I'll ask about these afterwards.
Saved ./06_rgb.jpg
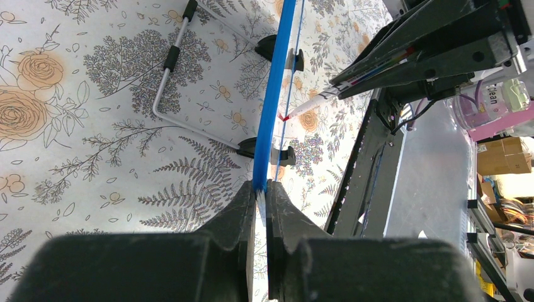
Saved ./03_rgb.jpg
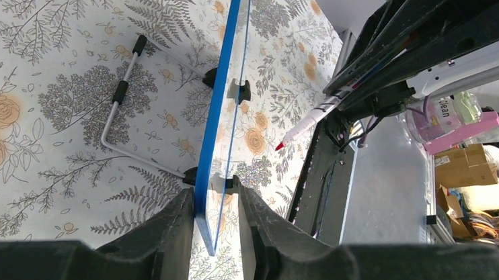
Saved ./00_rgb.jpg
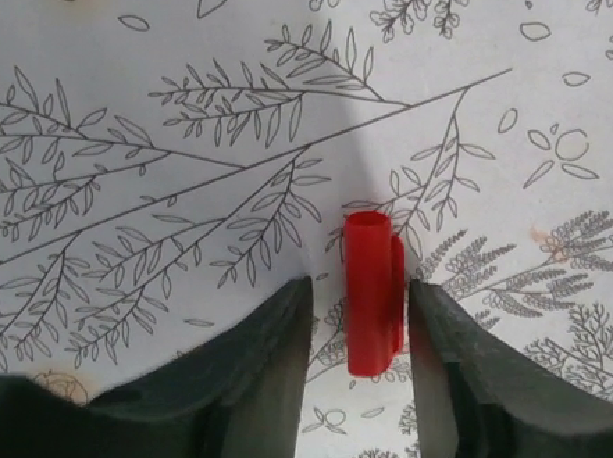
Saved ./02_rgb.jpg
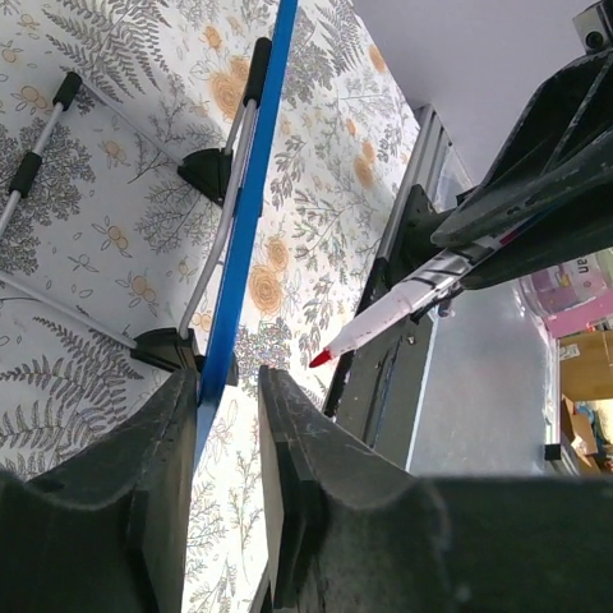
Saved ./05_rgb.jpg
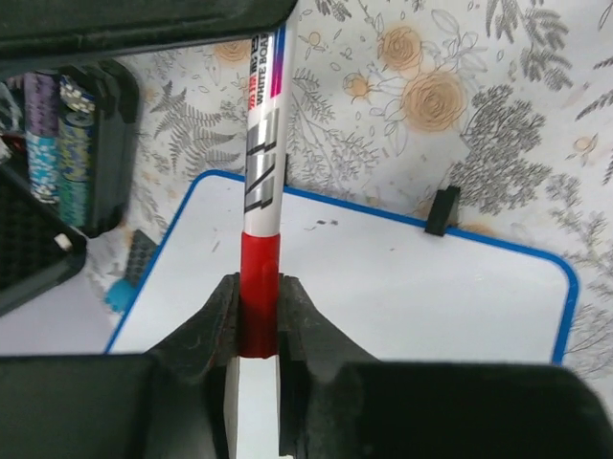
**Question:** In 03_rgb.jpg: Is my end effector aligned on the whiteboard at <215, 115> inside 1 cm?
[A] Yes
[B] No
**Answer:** B

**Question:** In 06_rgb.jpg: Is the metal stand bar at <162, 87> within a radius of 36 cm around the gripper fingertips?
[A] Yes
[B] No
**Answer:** A

